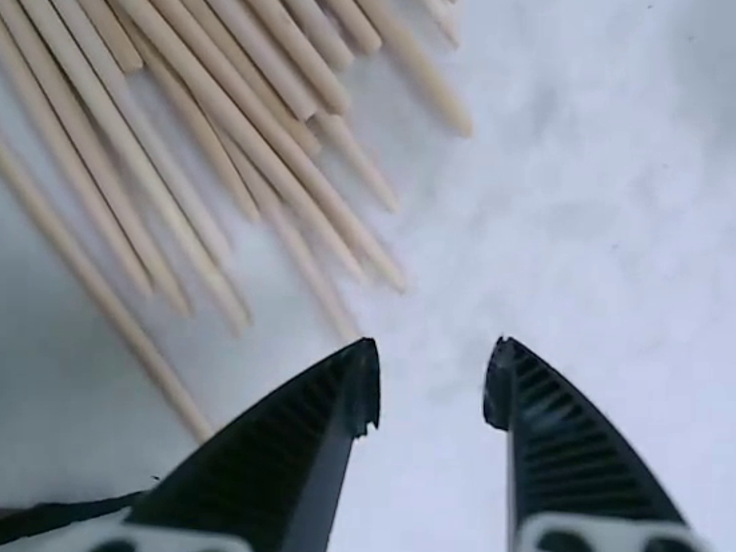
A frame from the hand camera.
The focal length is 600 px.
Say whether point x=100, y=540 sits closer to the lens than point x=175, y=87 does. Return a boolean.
True
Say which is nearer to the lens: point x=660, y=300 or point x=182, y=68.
The nearer one is point x=182, y=68.
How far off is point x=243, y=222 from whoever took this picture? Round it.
I'd say 15 cm.
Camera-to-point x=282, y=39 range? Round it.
Depth: 13 cm.
